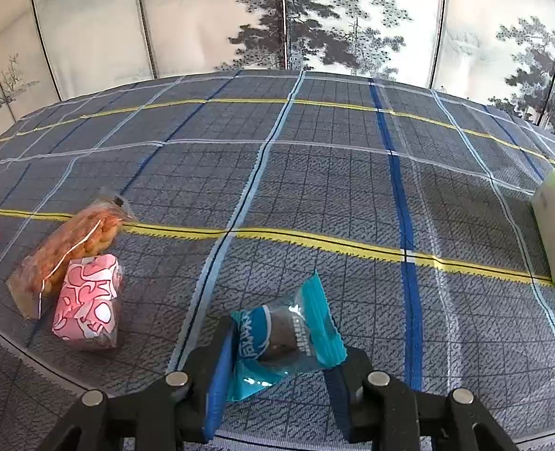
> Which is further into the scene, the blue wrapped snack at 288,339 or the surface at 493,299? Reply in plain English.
Of the blue wrapped snack at 288,339 and the surface at 493,299, the more distant from the viewpoint is the surface at 493,299.
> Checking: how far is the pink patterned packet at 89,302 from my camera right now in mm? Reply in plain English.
The pink patterned packet at 89,302 appears at a camera distance of 110 mm.
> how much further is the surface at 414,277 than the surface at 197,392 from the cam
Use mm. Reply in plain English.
In this image, the surface at 414,277 is behind the surface at 197,392 by roughly 73 mm.
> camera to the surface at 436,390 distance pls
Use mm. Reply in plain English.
The z-distance from the camera to the surface at 436,390 is 98 mm.
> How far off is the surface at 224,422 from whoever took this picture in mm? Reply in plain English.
Seen from the camera, the surface at 224,422 lies at a depth of 95 mm.
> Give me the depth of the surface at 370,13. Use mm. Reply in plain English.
The surface at 370,13 appears at a camera distance of 652 mm.
